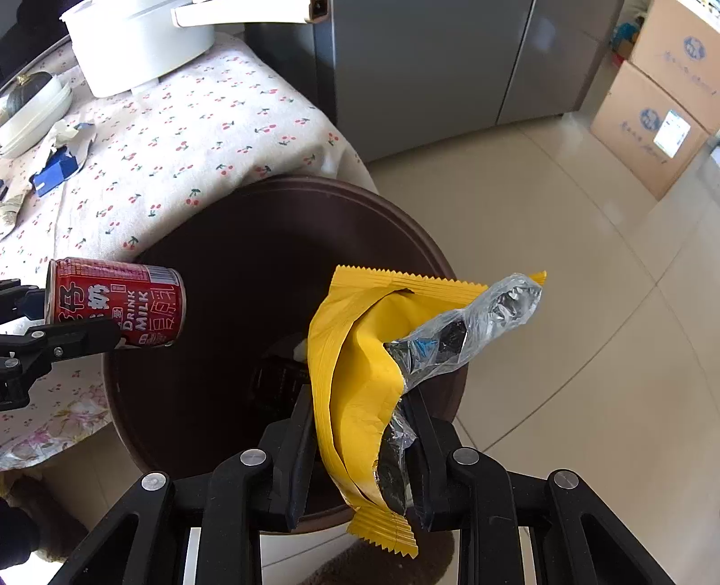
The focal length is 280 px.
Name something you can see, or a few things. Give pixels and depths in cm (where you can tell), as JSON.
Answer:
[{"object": "yellow wrapper", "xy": [356, 383]}, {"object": "bin", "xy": [203, 252], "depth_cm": 24.4}]

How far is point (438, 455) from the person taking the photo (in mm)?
76

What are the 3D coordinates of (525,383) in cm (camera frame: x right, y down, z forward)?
(25.2, 12.6, 42.0)

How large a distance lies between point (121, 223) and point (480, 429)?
478 millimetres

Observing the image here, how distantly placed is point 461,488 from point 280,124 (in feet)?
0.903

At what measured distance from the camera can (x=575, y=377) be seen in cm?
42.8

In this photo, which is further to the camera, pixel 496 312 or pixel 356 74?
pixel 356 74

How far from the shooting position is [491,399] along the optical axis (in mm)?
413

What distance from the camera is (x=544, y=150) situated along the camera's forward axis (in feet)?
2.122

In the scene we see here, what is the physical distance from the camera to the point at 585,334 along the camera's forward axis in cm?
45.7

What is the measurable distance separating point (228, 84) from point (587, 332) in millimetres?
660

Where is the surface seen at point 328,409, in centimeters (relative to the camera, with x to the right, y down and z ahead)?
(-0.9, 3.2, 8.8)

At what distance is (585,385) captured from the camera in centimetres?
42.4

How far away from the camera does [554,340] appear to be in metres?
0.449

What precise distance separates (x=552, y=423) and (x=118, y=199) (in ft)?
1.988

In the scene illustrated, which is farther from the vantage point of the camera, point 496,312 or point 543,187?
point 543,187

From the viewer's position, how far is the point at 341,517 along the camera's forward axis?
0.484ft

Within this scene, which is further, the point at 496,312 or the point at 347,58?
the point at 347,58
